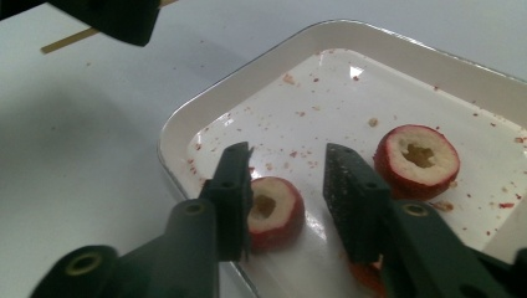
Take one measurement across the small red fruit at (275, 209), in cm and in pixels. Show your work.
Actual span ≈ 2.5 cm
Edge pixels: (275, 178), (275, 247)
Span in pixels = 247 - 178 = 69 px
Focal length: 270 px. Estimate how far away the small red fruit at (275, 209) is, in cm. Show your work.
Distance = focal length · actual span / span in pixels = 270 · 2.5 / 69 = 9.8 cm
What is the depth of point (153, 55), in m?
0.223
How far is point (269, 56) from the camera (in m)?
0.168
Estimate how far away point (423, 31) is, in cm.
18.6
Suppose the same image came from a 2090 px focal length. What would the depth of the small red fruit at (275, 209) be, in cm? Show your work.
Distance = focal length · actual span / span in pixels = 2090 · 2.5 / 69 = 75.7 cm
